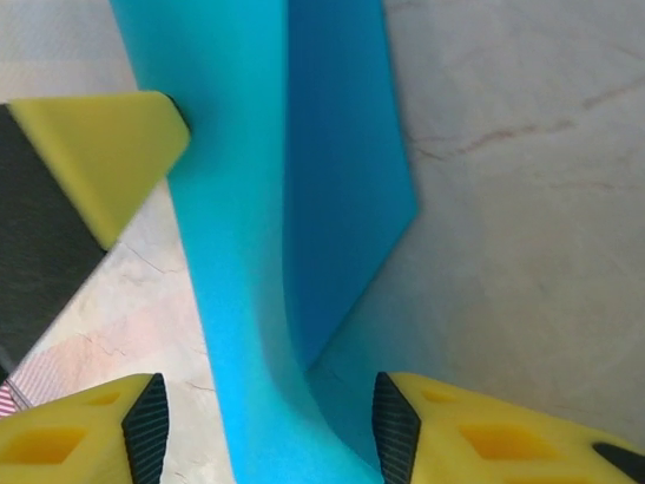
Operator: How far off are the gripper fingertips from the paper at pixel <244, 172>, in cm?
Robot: The paper at pixel <244, 172> is 5.6 centimetres away.
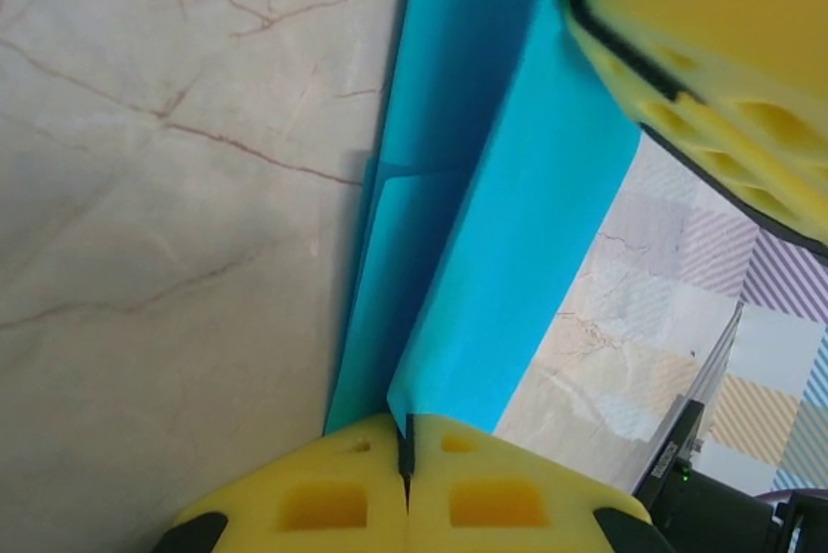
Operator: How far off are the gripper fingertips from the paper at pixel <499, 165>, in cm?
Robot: The paper at pixel <499, 165> is 4.7 centimetres away.
